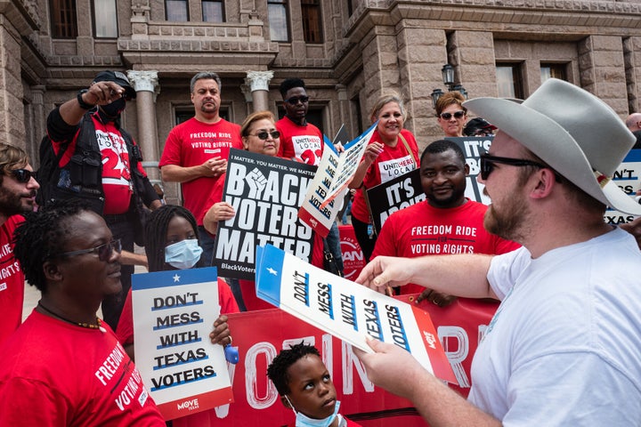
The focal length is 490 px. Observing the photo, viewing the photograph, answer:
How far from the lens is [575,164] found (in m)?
1.22

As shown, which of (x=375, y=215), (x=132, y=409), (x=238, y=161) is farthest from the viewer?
(x=375, y=215)

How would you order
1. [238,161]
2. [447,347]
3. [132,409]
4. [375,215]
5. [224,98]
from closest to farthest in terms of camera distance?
[132,409] → [447,347] → [238,161] → [375,215] → [224,98]

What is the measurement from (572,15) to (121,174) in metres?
13.2

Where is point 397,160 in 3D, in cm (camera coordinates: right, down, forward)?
(73, -50, 460)

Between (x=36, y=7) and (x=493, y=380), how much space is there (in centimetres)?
1689

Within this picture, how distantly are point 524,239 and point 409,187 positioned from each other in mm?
2614

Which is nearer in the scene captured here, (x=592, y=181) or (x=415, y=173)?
(x=592, y=181)

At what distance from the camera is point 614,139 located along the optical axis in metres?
1.28

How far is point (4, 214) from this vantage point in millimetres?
2588

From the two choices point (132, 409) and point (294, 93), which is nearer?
point (132, 409)

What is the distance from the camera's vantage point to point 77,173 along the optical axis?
3510 mm

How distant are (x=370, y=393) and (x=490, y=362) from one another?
61.3 inches

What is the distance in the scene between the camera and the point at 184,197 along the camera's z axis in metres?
4.46

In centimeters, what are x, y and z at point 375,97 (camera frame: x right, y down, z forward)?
(141, -299, 1256)

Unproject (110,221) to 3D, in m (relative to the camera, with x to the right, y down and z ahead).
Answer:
(-1.69, 0.07, 3.93)

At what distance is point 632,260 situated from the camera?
1247 mm

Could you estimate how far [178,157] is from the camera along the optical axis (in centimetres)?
457

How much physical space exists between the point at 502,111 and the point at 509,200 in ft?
0.84

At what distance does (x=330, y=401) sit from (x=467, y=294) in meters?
0.90

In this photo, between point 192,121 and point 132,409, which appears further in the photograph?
point 192,121

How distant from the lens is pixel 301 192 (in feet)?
11.7

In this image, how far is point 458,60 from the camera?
39.3 feet
